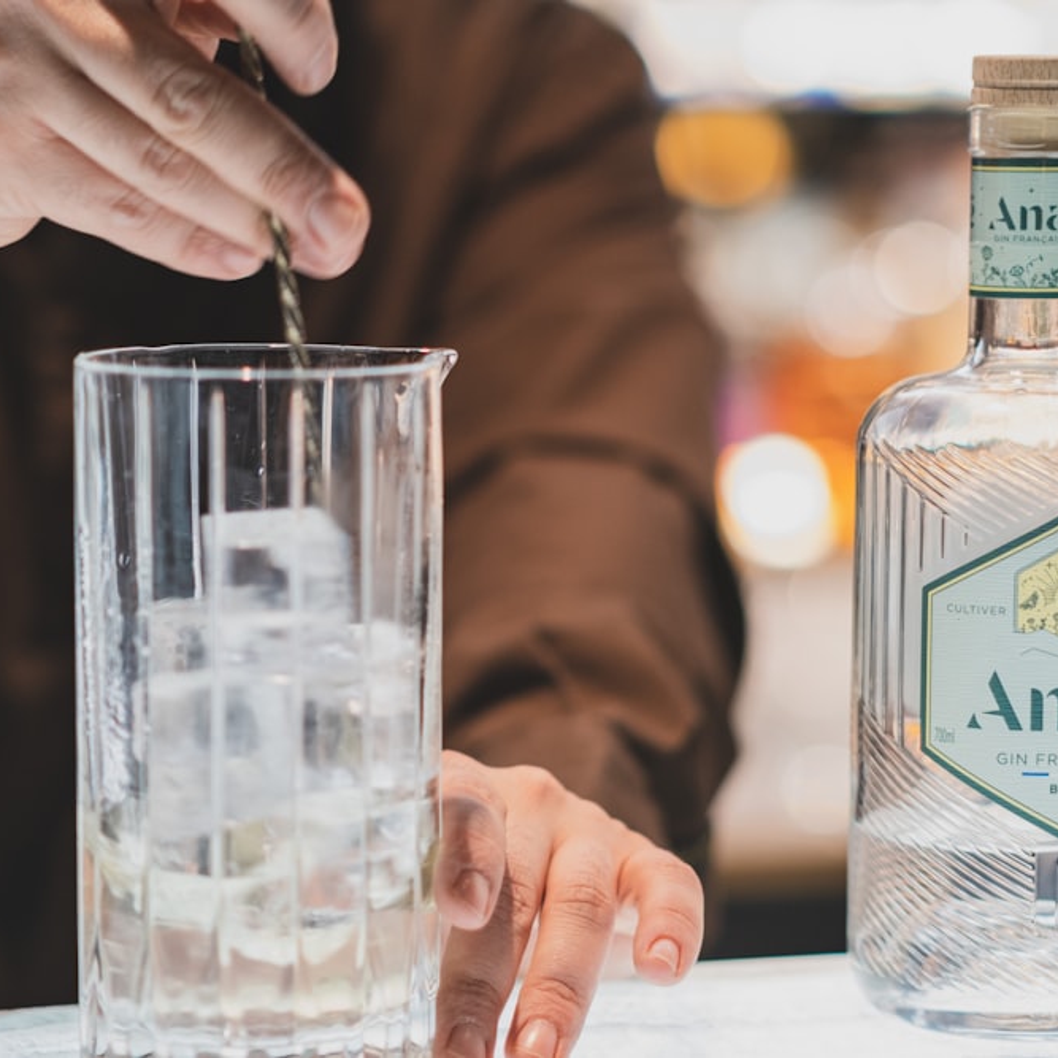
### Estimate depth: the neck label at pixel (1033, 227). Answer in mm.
750 millimetres.

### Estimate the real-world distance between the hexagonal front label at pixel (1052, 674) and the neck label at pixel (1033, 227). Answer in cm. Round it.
11 centimetres.

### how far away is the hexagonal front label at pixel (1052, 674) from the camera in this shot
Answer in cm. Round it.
75 centimetres.

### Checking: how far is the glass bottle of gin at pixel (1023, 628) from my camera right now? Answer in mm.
751 millimetres.

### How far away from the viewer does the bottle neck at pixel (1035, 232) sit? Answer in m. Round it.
0.75 metres.

